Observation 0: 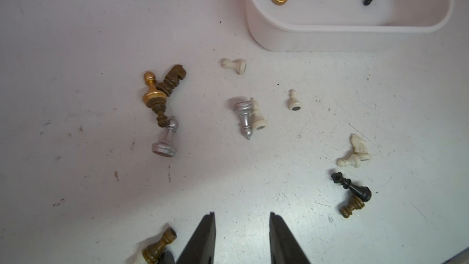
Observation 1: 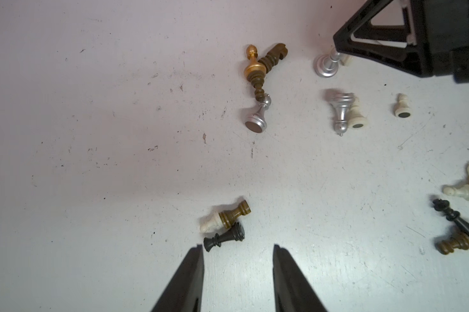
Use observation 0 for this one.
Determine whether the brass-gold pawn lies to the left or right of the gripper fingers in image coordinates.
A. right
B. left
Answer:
A.
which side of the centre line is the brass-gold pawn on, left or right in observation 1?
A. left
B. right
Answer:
B.
